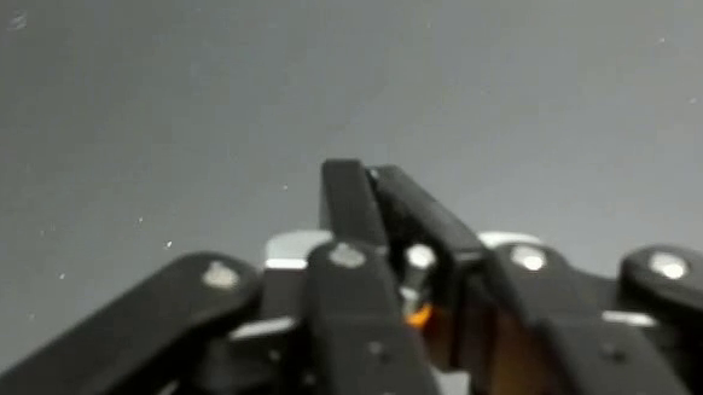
Q1. Let me know the depth of point (7, 100). In inches, please. Round it. Spell it out.
A1. Fifteen inches.

Q2. is point (663, 7) closer than 11 inches to the camera
Answer yes or no.
A2. No.

Q3. At what distance from the camera does point (166, 99) appear? In inches, please. Round it. Spell it out.
A3. Fifteen inches.

Q4. I'm trying to figure out if point (337, 147) or point (112, 370) is closer to the camera. Which?
A4. Point (112, 370).

Q5. How far off is point (141, 240) from whoever took this picture? In inches, please. Round it. Spell it out.
A5. Fourteen inches.

Q6. Depth to point (687, 203), please. In inches, please. Round it. Spell it out.
A6. Sixteen inches.

Q7. How far is point (7, 100) located from point (337, 147)? In inches, please. Round it. Spell it out.
A7. Six inches.

Q8. Estimate, in the real 3D scene, the distance from point (687, 203) to point (663, 7). In inches, please. Round it. Spell it out.
A8. Four inches.

